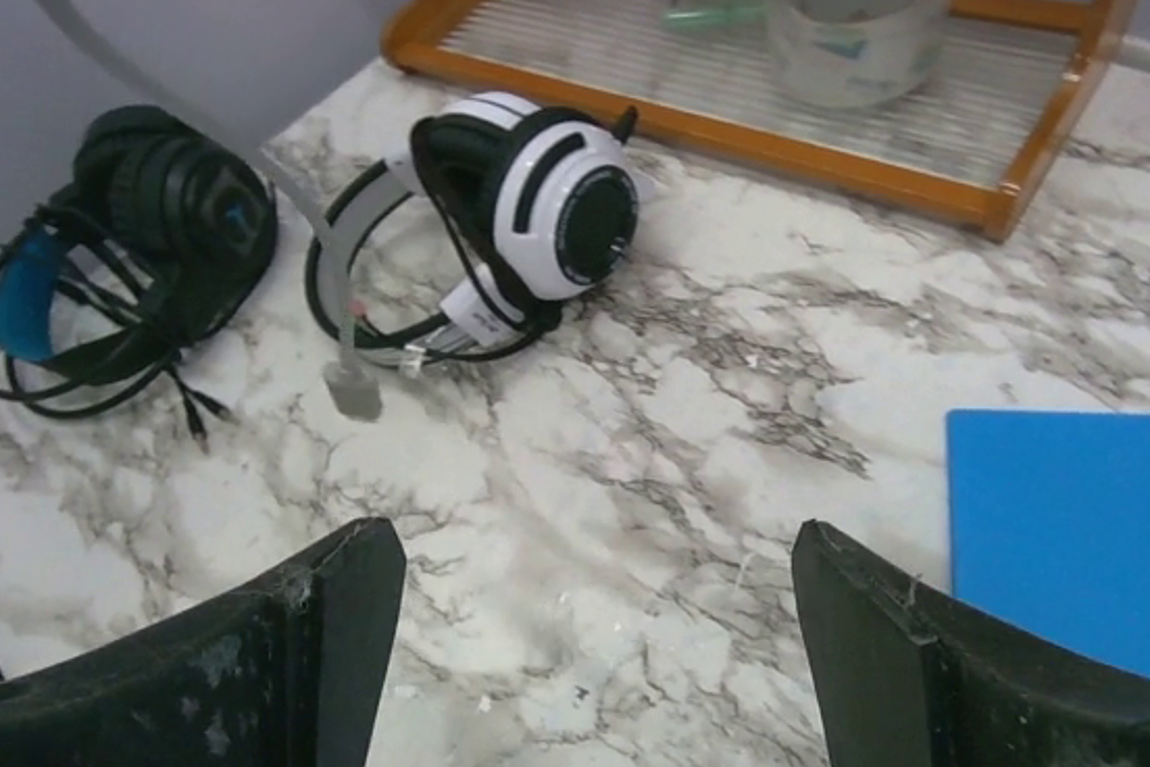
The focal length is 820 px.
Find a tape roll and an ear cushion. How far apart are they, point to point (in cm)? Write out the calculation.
Tape roll: pixel (878, 40), depth ≈ 47.5 cm
Ear cushion: pixel (551, 117), depth ≈ 43.5 cm
Gap in the image plane ≈ 19.8 cm
Depth gap = 47.5 - 43.5 = 4.0 cm
Distance = √(gap in the image plane² + depth gap²) = √(19.8² + 4.0²) = 20.2 cm
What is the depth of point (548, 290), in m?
0.455
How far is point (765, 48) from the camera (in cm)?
57.3
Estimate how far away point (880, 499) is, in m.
0.388
